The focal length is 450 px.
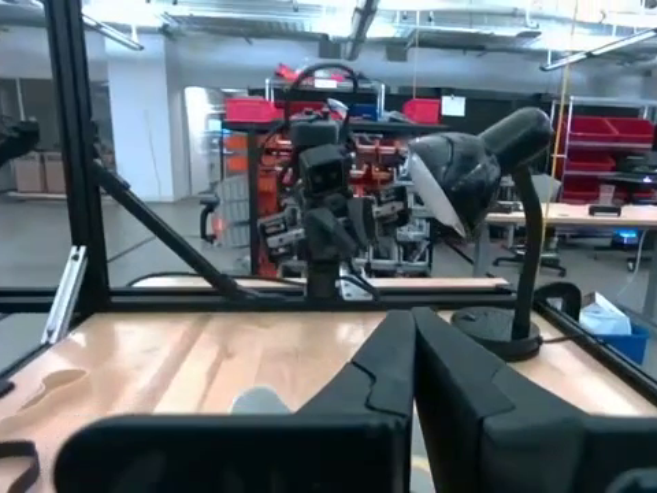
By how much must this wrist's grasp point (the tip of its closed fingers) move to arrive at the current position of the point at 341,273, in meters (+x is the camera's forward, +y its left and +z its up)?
(0.640, -0.003, -0.026)

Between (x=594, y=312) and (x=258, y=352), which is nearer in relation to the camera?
(x=258, y=352)

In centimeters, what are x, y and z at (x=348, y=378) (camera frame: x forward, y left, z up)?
(6.9, -0.3, -2.1)

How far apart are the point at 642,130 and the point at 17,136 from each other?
4.14 metres

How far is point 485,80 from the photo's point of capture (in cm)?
479.9

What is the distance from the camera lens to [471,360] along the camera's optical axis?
7.2cm

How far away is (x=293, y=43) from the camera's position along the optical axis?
5.01m

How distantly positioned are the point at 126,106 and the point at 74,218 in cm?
496.2

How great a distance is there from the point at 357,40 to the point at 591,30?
7.968 ft

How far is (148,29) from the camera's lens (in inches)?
193.05

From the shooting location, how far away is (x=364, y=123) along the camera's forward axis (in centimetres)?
221.6

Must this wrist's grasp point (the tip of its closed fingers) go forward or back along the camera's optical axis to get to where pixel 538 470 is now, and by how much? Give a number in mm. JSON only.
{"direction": "back", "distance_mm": 68}

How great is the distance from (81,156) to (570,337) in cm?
74.1

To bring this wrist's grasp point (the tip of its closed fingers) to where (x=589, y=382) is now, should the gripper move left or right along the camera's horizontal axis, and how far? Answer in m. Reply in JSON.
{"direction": "right", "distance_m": 0.288}

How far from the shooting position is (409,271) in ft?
7.45

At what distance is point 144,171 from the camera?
5.16 meters

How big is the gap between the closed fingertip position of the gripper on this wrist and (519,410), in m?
0.05

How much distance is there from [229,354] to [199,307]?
16.6 centimetres

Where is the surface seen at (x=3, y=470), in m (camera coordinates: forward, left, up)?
(0.380, 0.262, -0.181)

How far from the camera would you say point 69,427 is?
0.43 m

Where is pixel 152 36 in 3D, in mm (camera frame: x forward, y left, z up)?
(4907, 1875, 2254)

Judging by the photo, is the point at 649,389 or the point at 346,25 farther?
the point at 346,25

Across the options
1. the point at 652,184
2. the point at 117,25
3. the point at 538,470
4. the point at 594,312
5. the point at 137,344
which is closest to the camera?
the point at 538,470

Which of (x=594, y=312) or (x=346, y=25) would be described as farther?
(x=346, y=25)

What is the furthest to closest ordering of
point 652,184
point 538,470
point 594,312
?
point 652,184 > point 594,312 > point 538,470

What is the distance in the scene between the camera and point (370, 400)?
0.06 meters

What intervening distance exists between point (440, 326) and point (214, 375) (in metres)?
0.48
